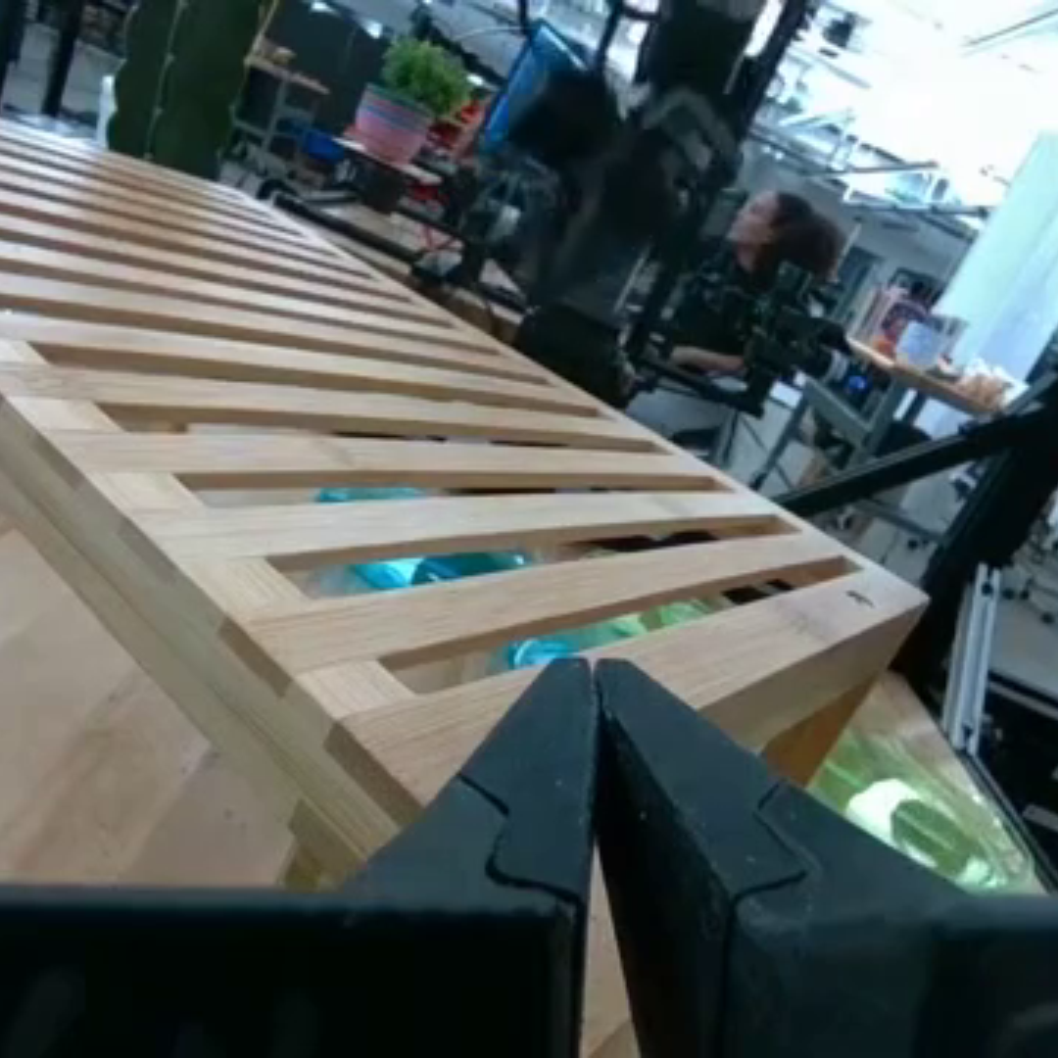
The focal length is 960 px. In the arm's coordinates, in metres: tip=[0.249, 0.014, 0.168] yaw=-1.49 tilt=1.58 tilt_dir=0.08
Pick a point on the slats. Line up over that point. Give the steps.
Slats: pixel (157, 442)
Spot straight below the gripper: below the image
Error right in the image ~ -0.073 m
Error up in the image ~ 0.067 m
Image right, in the arm's axes = (cos(yaw), sin(yaw)) = (cos(-1.49), sin(-1.49)) = (0.081, -0.997)
Image up, in the arm's axes = (-sin(yaw), cos(yaw)) = (0.997, 0.081)
Move = error right * image right + error up * image up = -0.073 * (0.081, -0.997) + 0.067 * (0.997, 0.081) = (0.061, 0.078) m
New position = tip + move = (0.249, 0.014) + (0.061, 0.078) = (0.310, 0.092) m
Length of the move = sqrt(0.061**2 + 0.078**2) = 0.099 m
Lined up before moving (within 0.02 m)? 0.099 >= 0.02, so no
